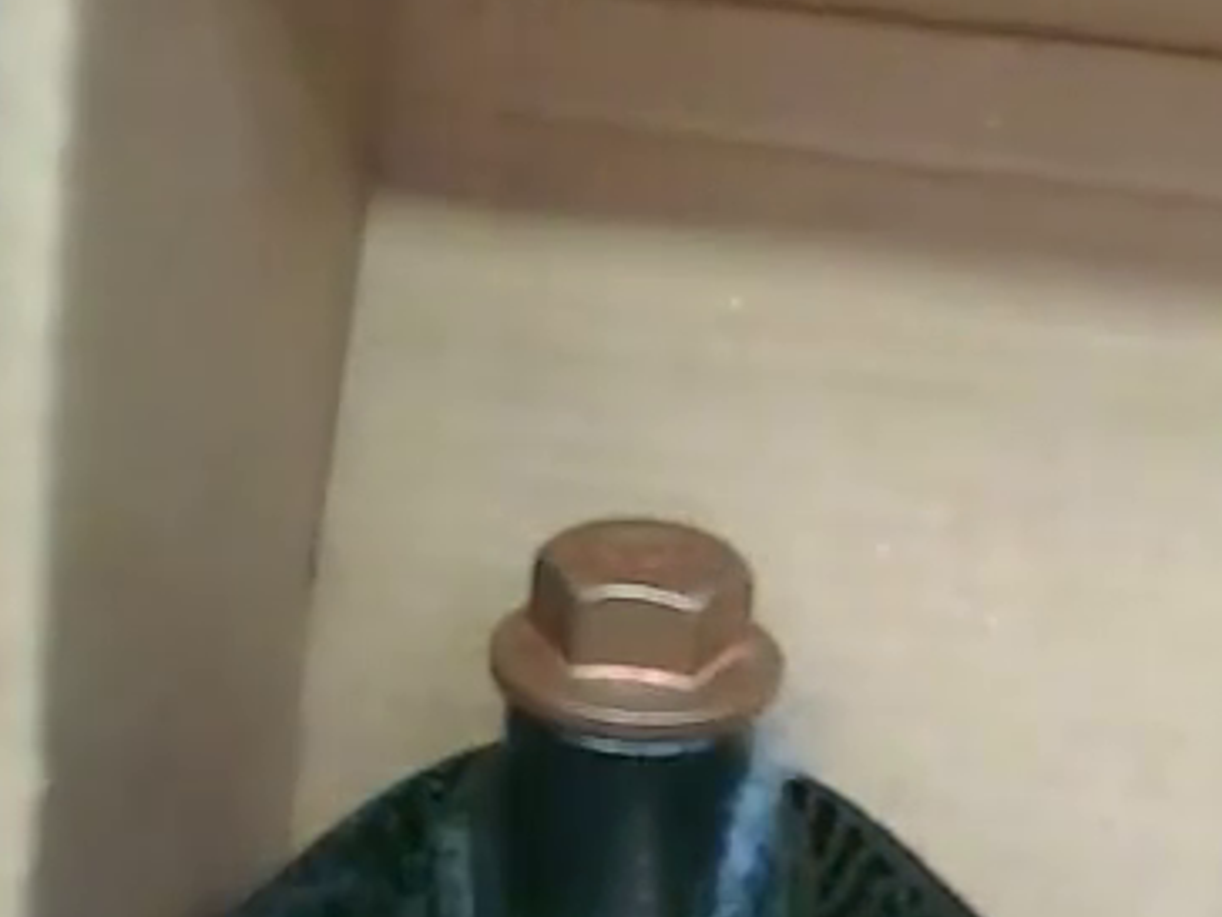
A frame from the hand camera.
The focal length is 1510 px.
> Would the sleeved bolt go between two walls 4 cm apart?
Yes.
> Can you tell how far the box is from the camera? Answer in a sentence.
The box has a depth from the camera of 8.9 cm.
> What's the camera depth reading for the sleeved bolt? Answer in a sentence.
In this image, the depth of the sleeved bolt is roughly 10.4 cm.
